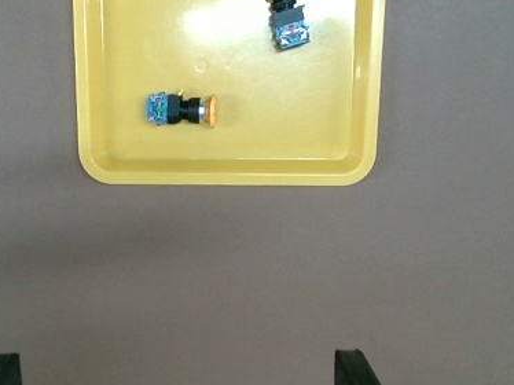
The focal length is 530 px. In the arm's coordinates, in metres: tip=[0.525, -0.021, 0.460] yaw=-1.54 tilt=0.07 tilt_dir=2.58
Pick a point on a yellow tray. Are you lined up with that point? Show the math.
Yellow tray: at (224, 172)
Going straight down, the gripper lands at: (215, 149)
Offset right in the image ≈ 0.010 m
Offset up in the image ≈ -0.023 m
Image right, in the arm's axes = (cos(yaw), sin(yaw)) = (cos(-1.54), sin(-1.54)) = (0.031, -1.000)
Image up, in the arm's axes = (-sin(yaw), cos(yaw)) = (1.000, 0.031)
Move = offset right × image right + offset up × image up = 0.010 × (0.031, -1.000) + (-0.023) × (1.000, 0.031) = (-0.023, -0.011) m
Target = tip + move = (0.525, -0.021) + (-0.023, -0.011) = (0.502, -0.032) m
Distance to move = √((-0.023)² + (-0.011)²) = 0.025 m
Lined up (within 0.02 m)? 0.025 ≥ 0.02, so no
